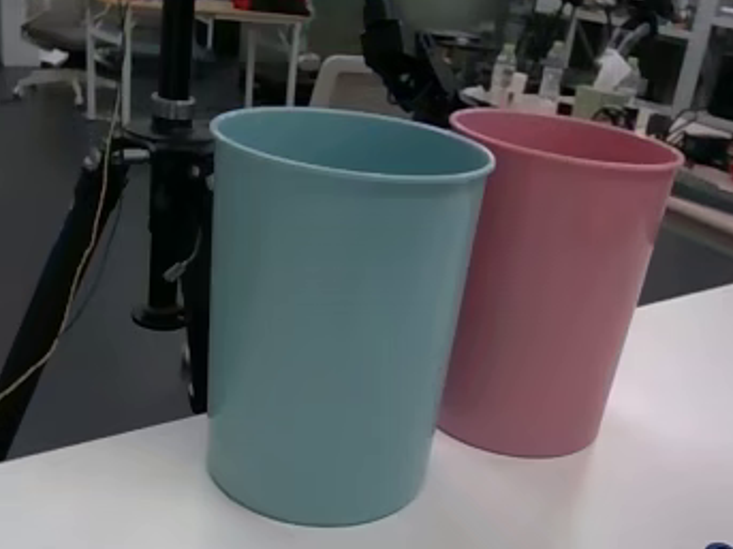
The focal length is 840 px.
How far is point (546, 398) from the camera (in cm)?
59.7
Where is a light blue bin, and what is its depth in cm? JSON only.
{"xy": [338, 280], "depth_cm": 43.9}
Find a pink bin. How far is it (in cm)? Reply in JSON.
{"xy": [563, 246], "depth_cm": 54.4}
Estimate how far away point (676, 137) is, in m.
2.359
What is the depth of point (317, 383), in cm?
46.7
